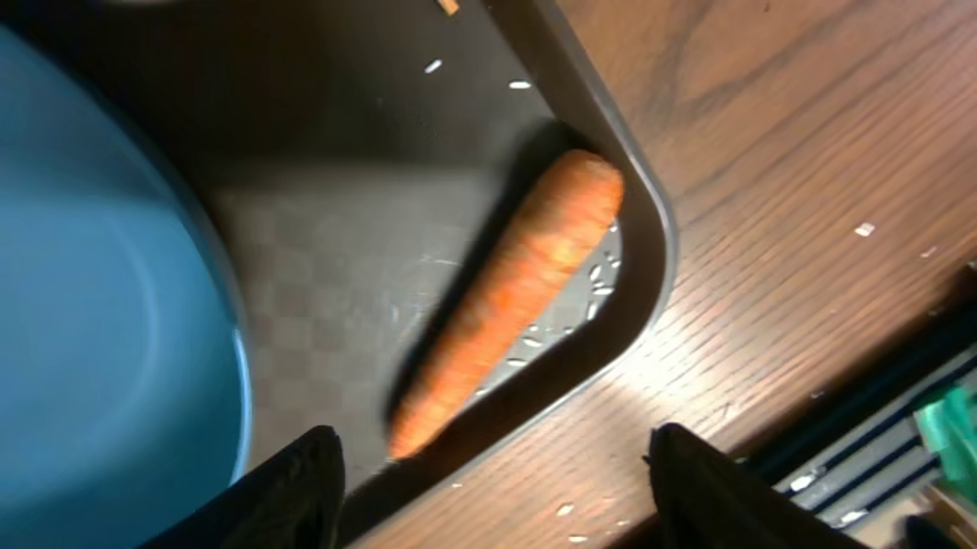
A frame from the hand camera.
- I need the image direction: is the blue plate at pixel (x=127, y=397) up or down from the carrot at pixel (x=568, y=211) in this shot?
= down
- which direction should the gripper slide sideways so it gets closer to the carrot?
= right
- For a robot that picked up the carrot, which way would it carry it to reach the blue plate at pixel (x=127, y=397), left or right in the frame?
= left
